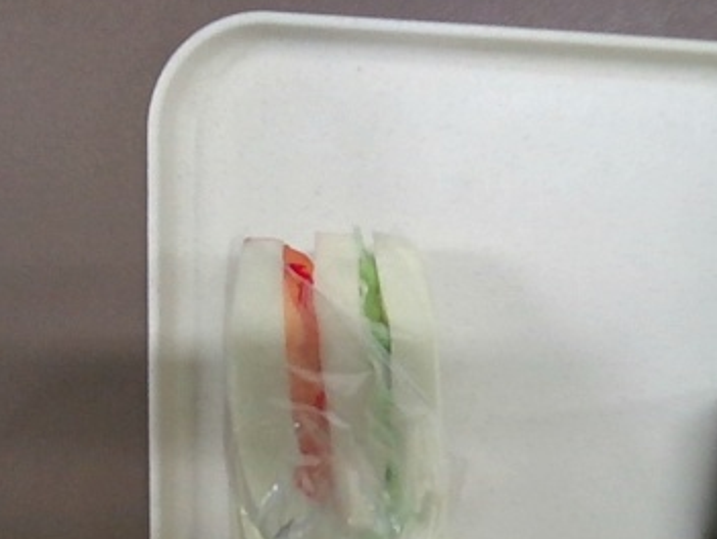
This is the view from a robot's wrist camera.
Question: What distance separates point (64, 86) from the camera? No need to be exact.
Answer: ~0.26 m

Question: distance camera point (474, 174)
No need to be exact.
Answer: ~0.24 m

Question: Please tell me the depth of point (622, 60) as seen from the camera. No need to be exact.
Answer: ~0.24 m

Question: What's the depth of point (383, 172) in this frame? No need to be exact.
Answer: ~0.25 m

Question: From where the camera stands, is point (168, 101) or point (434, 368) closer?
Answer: point (434, 368)

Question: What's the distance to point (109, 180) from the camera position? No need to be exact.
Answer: ~0.26 m

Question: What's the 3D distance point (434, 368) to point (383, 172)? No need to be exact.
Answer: ~0.07 m

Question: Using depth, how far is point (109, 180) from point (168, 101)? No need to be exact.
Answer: ~0.03 m

